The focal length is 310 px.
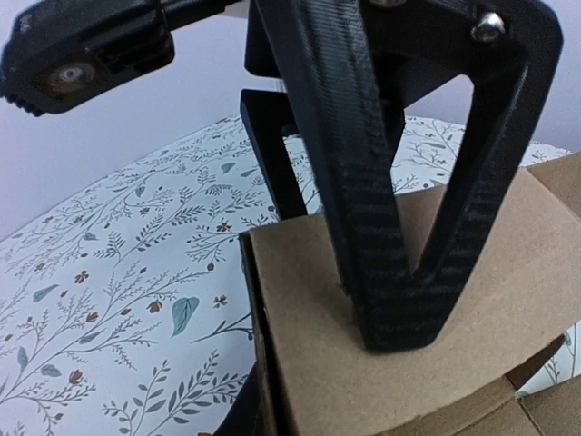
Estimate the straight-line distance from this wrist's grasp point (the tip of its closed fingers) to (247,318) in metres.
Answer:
0.095

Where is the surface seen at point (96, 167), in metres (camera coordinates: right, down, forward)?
(-0.305, -0.073, 0.426)

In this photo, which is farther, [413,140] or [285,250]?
[413,140]

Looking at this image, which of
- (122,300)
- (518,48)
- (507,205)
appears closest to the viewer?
(518,48)

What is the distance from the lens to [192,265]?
0.233m

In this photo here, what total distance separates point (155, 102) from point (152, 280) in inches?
14.59

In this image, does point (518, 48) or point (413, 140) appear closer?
point (518, 48)

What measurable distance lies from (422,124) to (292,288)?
1.426ft

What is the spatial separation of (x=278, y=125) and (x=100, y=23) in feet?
0.231

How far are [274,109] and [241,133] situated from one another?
39.3 cm

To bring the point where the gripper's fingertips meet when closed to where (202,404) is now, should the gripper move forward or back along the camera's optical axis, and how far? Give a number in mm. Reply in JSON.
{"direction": "forward", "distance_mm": 44}

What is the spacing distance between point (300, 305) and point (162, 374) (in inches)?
5.42

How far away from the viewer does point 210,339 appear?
173 millimetres

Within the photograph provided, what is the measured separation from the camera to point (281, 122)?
0.364 ft

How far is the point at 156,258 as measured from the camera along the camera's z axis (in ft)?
0.808

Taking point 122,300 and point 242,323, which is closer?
point 242,323

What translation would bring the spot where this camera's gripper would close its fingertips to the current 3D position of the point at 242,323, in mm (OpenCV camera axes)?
(-28, 15, 88)

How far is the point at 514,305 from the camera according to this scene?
2.09 inches

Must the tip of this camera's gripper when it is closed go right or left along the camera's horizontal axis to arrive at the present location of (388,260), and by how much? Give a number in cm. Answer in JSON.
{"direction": "right", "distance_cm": 1.6}

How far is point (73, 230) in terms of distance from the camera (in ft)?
1.016

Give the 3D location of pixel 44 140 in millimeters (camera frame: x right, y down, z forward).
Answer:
(-359, -107, 349)

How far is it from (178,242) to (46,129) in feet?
1.012

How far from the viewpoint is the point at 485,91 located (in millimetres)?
55

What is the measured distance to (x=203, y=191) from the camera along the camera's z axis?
0.338m

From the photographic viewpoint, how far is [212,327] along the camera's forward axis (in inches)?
7.10

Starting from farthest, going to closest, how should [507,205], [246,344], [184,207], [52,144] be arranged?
1. [52,144]
2. [184,207]
3. [246,344]
4. [507,205]

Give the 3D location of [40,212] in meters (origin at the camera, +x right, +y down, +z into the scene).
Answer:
(-0.377, -0.002, 0.368)
